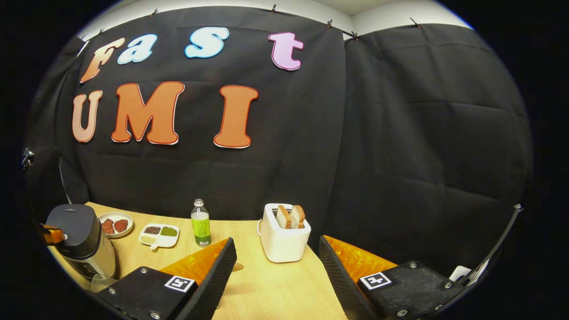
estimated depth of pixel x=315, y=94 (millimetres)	801
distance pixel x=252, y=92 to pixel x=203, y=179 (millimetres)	501
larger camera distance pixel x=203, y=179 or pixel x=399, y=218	pixel x=203, y=179
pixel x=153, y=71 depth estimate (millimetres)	502
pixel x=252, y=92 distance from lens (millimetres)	705
